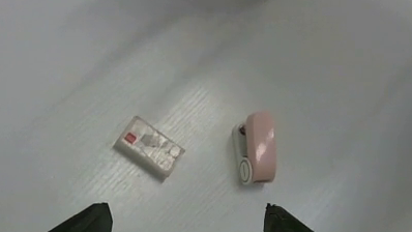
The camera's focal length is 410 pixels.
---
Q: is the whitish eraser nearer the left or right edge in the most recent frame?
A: left
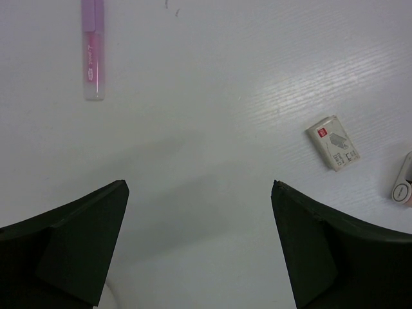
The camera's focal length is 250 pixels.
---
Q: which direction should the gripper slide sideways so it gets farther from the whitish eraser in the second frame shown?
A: left
